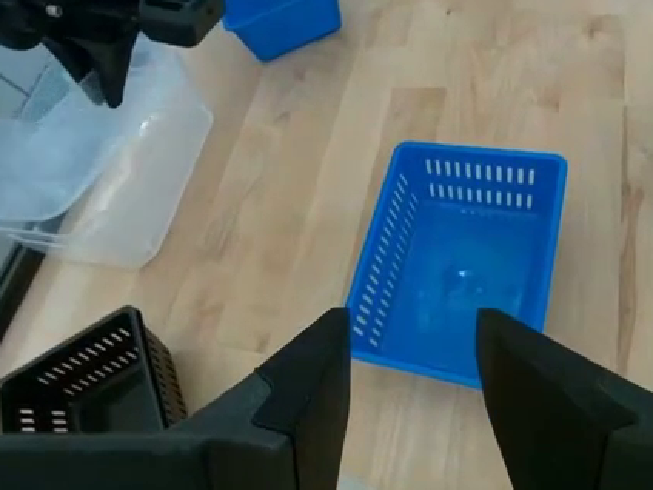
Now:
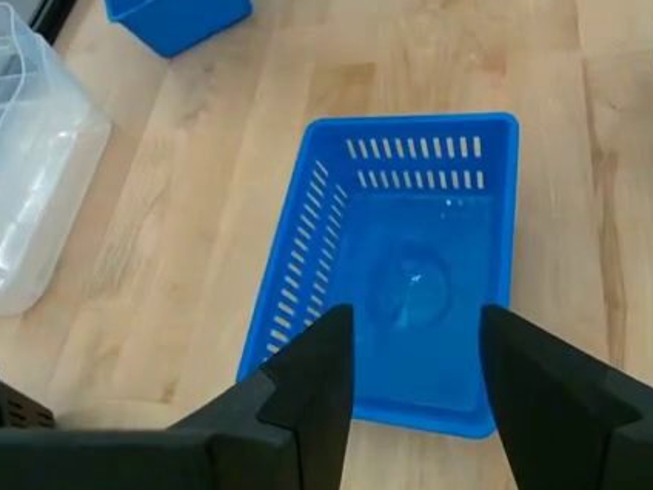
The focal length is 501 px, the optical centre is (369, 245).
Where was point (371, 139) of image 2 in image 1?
[446, 161]
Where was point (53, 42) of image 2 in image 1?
hidden
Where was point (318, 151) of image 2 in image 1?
[402, 167]
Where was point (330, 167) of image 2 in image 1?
[410, 179]
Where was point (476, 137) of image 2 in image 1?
[532, 170]
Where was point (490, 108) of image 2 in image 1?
[544, 146]
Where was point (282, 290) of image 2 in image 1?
[370, 275]
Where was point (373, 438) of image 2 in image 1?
[429, 389]
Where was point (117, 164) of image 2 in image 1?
[219, 151]
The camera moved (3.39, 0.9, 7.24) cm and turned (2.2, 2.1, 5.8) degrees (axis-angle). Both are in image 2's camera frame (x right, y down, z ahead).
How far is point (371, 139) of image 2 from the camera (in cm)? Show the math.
Match in image 1: (446, 161)
Lens distortion: small
With the camera's turn undone = (446, 161) rotated by (-2.2, -2.1, -5.8) degrees = (419, 175)
Shift in x = 419 - 371 = 48 px
Pixels from centre = 419 - 369 = 50 px
Depth = (focal length · move right - pixels from centre · move ahead) / shift = (501 · 3.39 - 50 · 7.24) / 48 = (1698.39 - 362) / 48 = 1336.39 / 48 = 27.8 cm
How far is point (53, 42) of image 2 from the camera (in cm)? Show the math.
Match in image 1: hidden, so can't triangulate
Depth ≈ 49.5 cm
